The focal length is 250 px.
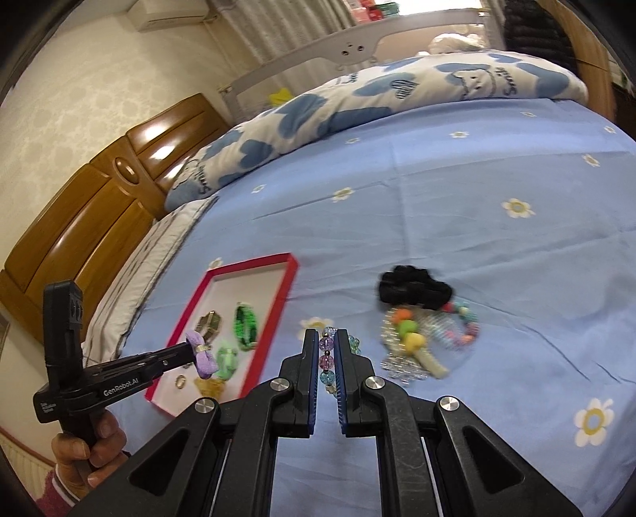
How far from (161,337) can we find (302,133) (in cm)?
77.6

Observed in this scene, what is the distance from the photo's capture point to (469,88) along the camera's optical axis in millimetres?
521

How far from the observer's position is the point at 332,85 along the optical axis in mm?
763

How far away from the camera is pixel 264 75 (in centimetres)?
120.9

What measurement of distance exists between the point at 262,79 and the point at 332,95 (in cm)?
94.1

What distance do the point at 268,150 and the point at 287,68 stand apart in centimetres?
92.0

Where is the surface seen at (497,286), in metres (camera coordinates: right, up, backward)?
(0.191, -0.014, -0.220)

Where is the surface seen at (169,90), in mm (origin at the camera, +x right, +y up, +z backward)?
(-1043, 1243, -1064)

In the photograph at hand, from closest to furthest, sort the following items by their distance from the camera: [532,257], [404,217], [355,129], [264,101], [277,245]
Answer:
[532,257] < [404,217] < [277,245] < [355,129] < [264,101]

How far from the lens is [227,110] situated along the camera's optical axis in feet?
4.680

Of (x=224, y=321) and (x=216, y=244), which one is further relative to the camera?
(x=216, y=244)

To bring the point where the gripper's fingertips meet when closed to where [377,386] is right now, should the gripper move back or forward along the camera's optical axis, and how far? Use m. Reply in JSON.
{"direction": "back", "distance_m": 0.056}

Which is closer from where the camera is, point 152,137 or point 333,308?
point 333,308

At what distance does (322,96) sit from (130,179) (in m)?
0.971

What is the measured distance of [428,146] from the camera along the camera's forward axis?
0.476 meters

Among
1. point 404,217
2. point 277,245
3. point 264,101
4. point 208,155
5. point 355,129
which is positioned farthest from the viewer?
point 264,101

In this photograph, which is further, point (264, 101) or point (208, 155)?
point (264, 101)

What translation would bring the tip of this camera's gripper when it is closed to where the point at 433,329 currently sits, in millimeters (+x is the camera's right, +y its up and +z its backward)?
(104, -17, -83)

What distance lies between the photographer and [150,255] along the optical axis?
0.645 metres

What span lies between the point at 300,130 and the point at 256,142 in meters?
0.174

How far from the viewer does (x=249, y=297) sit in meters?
0.390

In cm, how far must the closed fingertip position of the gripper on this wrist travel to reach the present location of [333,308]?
17.5

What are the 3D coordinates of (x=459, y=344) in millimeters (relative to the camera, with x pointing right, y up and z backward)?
(128, -67, -199)

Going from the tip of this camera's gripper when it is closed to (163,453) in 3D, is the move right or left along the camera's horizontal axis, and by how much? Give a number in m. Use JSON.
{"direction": "left", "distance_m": 0.044}

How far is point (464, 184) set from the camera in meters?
0.345

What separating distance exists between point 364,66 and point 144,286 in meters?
1.562

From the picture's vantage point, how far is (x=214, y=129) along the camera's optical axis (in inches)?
53.42
